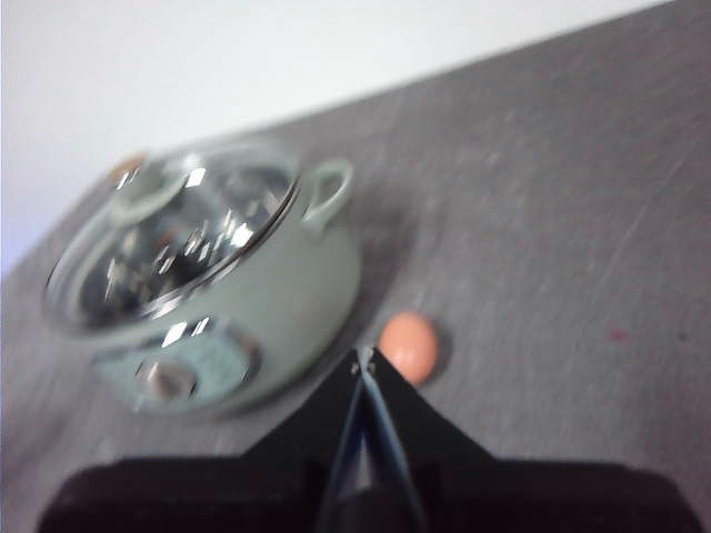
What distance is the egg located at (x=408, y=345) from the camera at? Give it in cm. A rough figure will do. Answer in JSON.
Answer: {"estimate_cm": 36}
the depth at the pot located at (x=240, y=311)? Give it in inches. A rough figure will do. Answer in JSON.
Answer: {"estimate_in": 14}
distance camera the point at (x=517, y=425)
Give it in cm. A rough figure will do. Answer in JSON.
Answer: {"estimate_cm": 32}
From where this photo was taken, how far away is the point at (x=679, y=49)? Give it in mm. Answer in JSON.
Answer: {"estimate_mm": 543}
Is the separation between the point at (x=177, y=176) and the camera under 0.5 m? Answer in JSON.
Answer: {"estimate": true}
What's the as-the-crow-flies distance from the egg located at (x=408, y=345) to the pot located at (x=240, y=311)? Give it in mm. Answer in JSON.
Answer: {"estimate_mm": 120}
